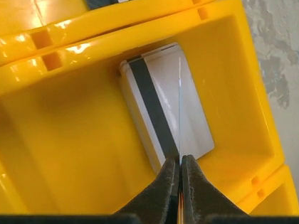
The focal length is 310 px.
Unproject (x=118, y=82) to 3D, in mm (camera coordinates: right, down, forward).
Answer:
(-22, -21, 230)

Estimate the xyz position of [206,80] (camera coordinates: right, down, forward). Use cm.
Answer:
(4.3, -2.3, 23.1)

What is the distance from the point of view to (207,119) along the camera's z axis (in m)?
0.249

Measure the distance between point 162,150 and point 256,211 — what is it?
0.281 ft

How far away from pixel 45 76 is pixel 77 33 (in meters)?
0.024

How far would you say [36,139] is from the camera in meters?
0.204

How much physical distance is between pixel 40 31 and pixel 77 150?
0.336 feet

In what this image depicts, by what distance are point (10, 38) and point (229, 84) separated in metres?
0.139

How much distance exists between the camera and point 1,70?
0.423ft

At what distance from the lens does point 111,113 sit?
0.229 m

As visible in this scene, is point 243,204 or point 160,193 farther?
point 243,204

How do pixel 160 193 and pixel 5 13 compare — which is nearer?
pixel 160 193

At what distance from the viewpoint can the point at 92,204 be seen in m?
0.220

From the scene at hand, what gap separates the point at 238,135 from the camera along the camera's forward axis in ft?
0.740

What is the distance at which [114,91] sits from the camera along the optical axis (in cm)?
23.0

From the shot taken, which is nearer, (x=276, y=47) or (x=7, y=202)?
(x=7, y=202)

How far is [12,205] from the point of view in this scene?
156mm
